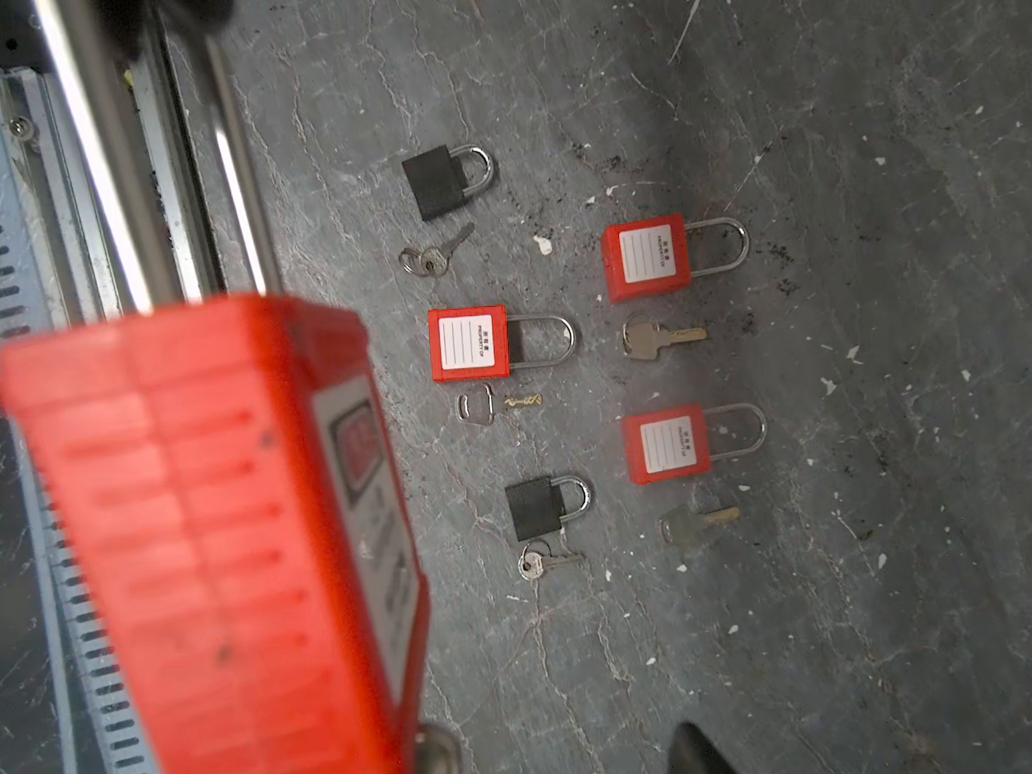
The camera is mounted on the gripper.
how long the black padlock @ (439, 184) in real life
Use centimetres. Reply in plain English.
It's 5.3 cm long.

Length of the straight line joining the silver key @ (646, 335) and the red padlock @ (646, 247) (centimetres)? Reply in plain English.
They're about 4.7 cm apart.

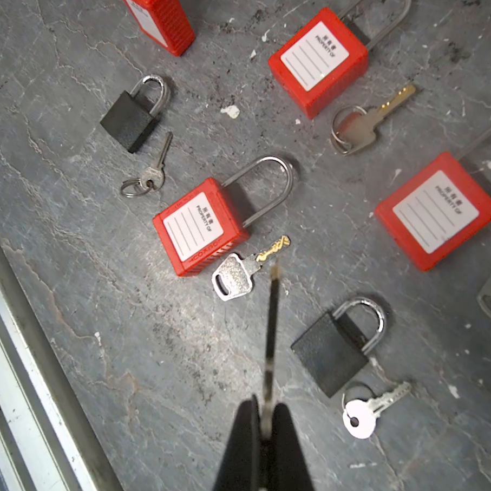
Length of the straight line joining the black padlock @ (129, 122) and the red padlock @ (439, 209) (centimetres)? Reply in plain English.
They're about 19.6 cm apart.

